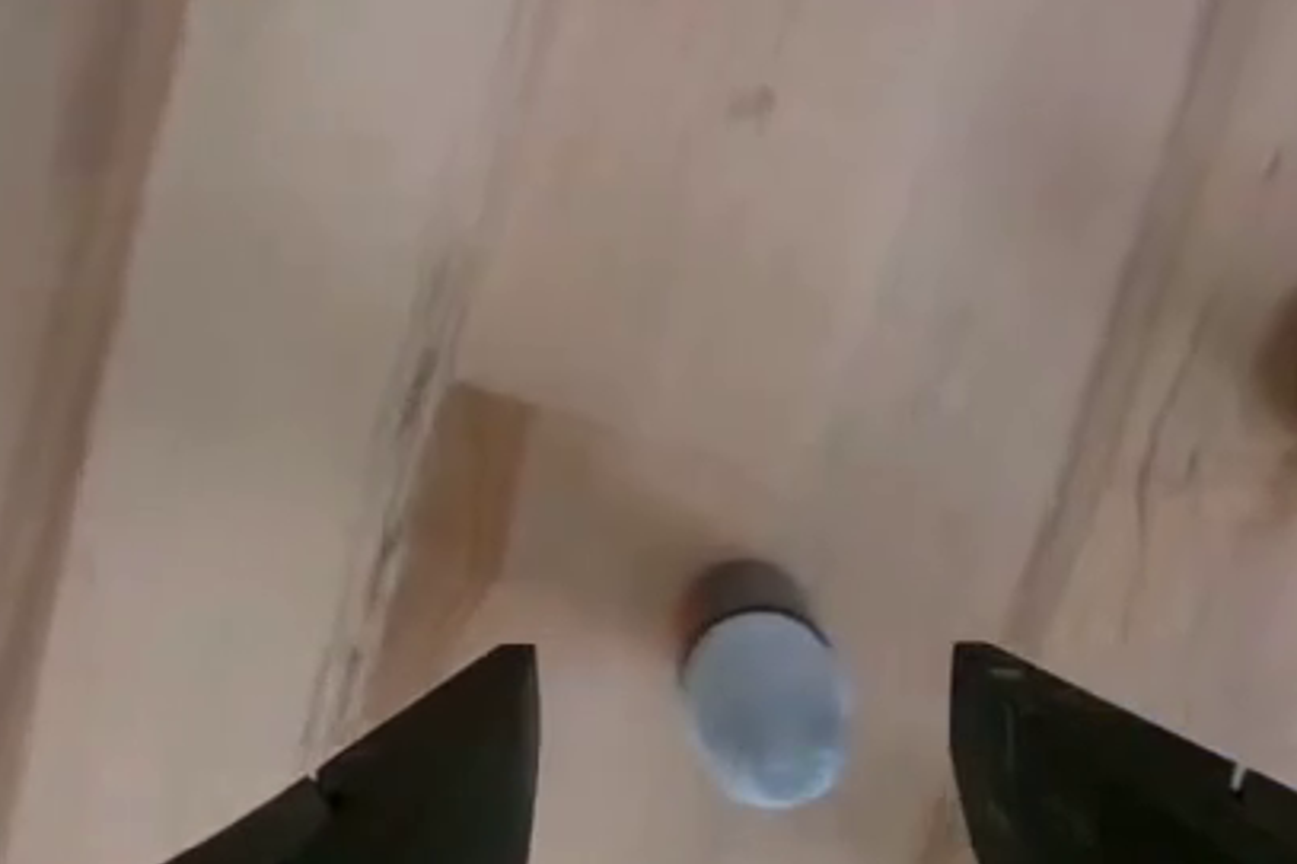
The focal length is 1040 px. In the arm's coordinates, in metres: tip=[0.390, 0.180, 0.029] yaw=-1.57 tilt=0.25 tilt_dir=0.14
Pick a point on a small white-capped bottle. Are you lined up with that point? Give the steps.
Small white-capped bottle: at (760, 696)
Where the gripper would land: (762, 683)
Gap right in the image ~ 0.000 m
Gap up in the image ~ -0.002 m
Image right, in the arm's axes = (cos(yaw), sin(yaw)) = (cos(-1.57), sin(-1.57)) = (0.001, -1.000)
Image up, in the arm's axes = (-sin(yaw), cos(yaw)) = (1.000, 0.001)
Move = gap right * image right + gap up * image up = 0.000 * (0.001, -1.000) + (-0.002) * (1.000, 0.001) = (-0.002, 0.000) m
Target = tip + move = (0.390, 0.180) + (-0.002, 0.000) = (0.388, 0.180) m
Distance to move = sqrt((-0.002)**2 + 0.000**2) = 0.002 m
Lined up (within 0.02 m)? 0.002 < 0.02, so yes
